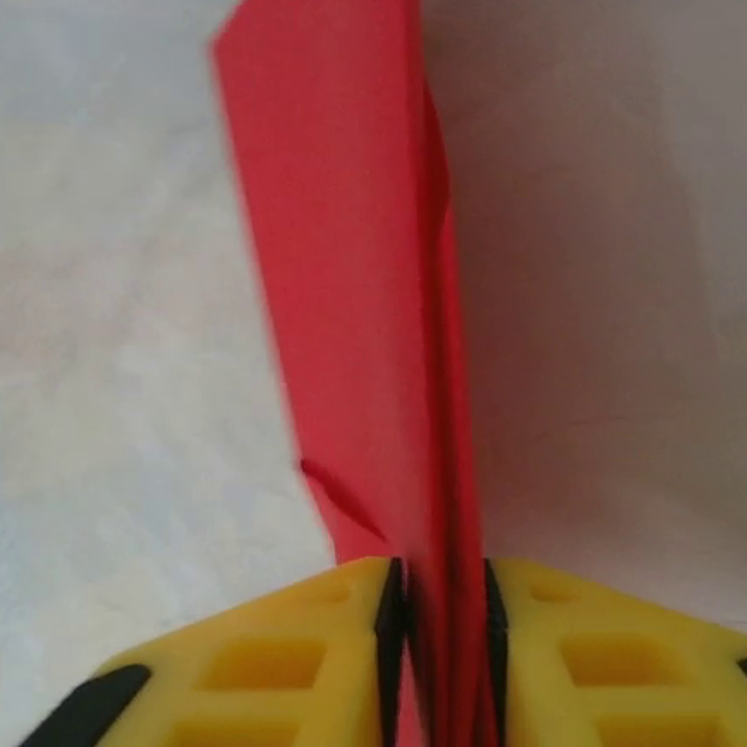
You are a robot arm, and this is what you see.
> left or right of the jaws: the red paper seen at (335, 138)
Relative to the gripper, the red paper is on the left.
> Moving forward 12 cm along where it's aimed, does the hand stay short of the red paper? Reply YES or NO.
NO
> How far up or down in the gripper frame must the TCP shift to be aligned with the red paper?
In the end effector's frame, the red paper's up/down displacement from the approach line is 5.1 cm up.
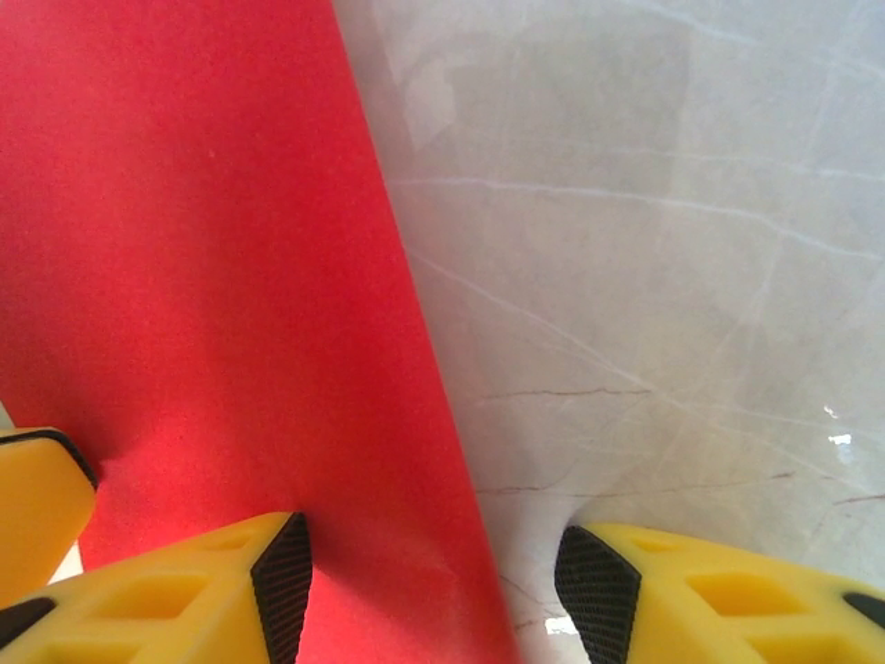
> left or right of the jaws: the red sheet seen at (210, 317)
Relative to the gripper, the red sheet is on the left.
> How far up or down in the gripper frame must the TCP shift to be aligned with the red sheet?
In the end effector's frame, the red sheet's up/down displacement from the approach line is 3.8 cm up.
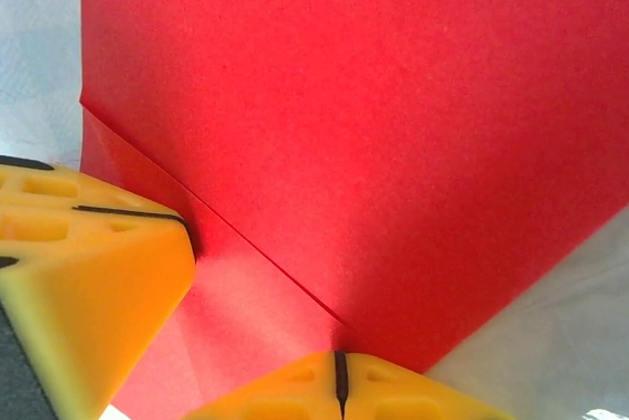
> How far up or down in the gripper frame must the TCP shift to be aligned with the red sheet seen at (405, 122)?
In the end effector's frame, the red sheet seen at (405, 122)'s up/down displacement from the approach line is 5.7 cm up.
